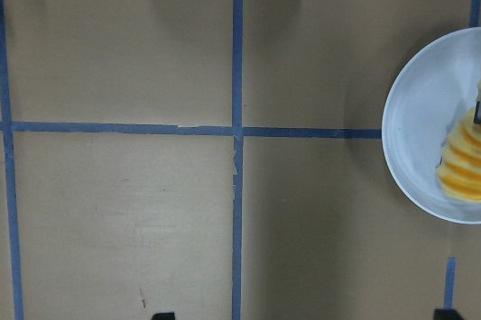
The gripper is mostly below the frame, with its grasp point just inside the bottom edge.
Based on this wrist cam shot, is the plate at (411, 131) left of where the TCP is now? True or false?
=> False
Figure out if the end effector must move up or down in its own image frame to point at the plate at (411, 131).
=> Up
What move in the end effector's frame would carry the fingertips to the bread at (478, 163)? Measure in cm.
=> Right 19.1 cm, up 3.4 cm, forward 25.9 cm
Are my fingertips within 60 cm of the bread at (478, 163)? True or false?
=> True
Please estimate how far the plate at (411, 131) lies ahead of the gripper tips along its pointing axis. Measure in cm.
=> 29.5 cm
